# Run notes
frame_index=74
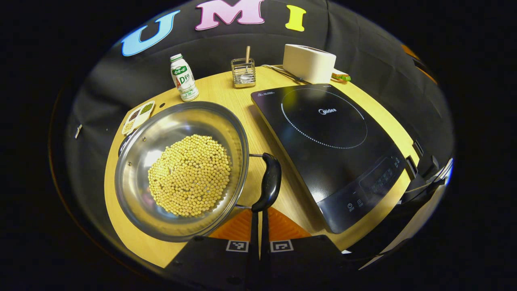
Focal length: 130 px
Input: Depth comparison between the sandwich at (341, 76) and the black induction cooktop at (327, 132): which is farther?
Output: The sandwich
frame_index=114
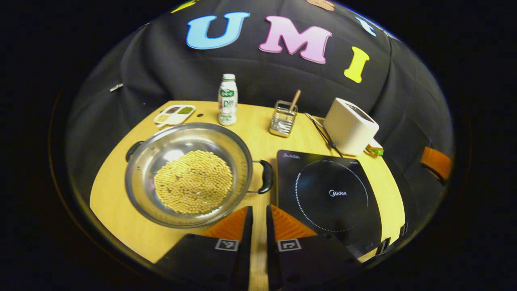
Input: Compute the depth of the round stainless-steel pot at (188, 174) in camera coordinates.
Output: 26.0cm
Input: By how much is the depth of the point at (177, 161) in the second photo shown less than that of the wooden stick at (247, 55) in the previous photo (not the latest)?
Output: 7.3cm
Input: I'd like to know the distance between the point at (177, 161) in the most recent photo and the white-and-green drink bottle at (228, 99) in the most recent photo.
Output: 25.6cm
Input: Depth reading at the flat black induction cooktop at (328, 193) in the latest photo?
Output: 21.7cm
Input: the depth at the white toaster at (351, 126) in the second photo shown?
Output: 34.2cm
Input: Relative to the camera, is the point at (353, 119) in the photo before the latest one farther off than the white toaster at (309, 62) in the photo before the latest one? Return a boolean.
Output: False
